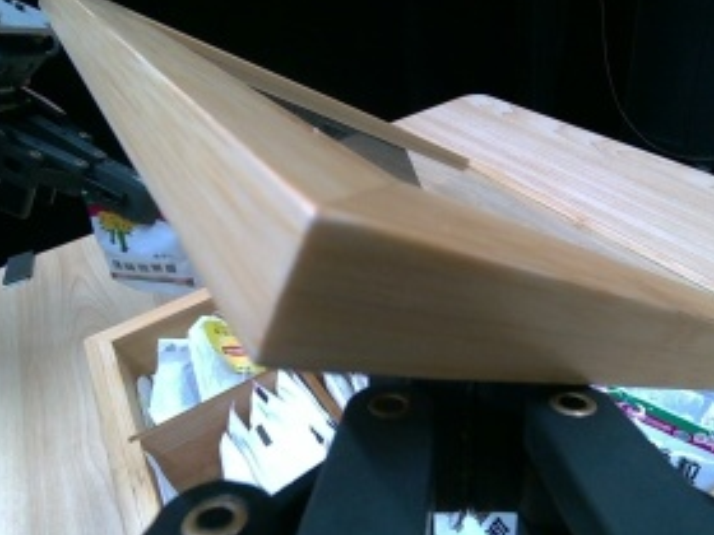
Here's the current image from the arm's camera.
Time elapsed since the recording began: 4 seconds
what is distance of the surface at x=697, y=312 to the camera
Answer in mm.
78

i need the depth for the point at x=434, y=273
Answer in mm.
54

Tell me the distance from the viewpoint to the surface at x=552, y=391. Answer in mm.
73

please estimate depth for the surface at x=406, y=513
Answer in mm.
53

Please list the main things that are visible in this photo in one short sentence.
The photo shows a light wooden frame or tray, a divided box holding packets, a light wooden surface, a dark gripper and part of another mechanical arm.

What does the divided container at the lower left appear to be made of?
Light-coloured wood

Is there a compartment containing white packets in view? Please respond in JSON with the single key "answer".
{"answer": "yes"}

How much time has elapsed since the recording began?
4 seconds

